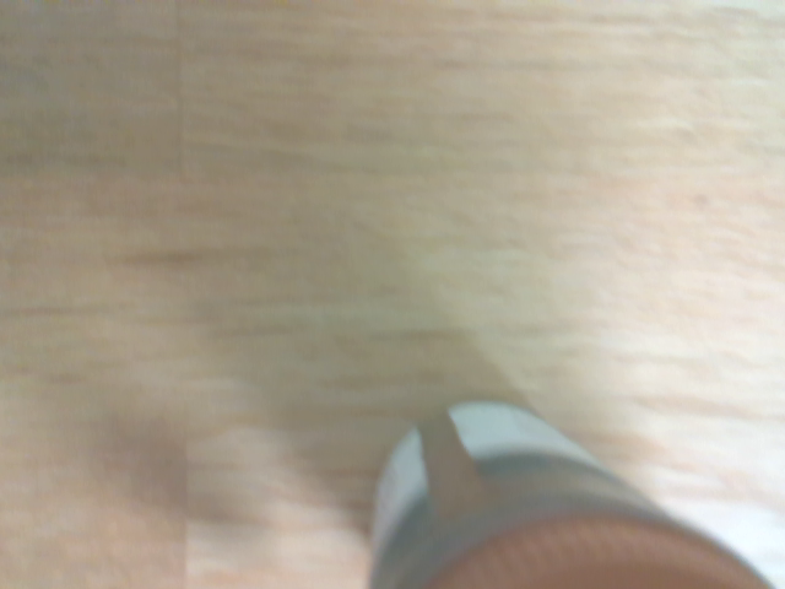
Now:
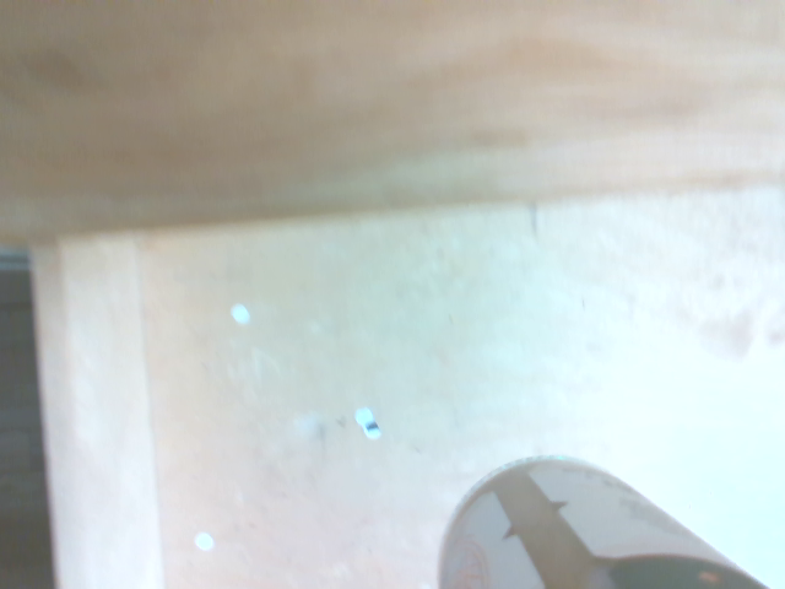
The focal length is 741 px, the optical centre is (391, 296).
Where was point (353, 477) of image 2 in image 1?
out of view
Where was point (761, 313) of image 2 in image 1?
out of view
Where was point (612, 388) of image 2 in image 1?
out of view
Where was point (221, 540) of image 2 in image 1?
out of view
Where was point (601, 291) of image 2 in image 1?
out of view
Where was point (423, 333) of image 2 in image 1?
out of view
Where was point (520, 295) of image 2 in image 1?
out of view
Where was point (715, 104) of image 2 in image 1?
out of view
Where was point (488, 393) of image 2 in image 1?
out of view
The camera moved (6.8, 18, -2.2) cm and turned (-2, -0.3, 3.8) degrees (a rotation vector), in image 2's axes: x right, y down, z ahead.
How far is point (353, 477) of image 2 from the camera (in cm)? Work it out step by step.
In image 1: out of view, so can't triangulate
Depth ≈ 38.1 cm
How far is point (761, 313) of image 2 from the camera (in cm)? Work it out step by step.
In image 1: out of view, so can't triangulate
Depth ≈ 38.5 cm
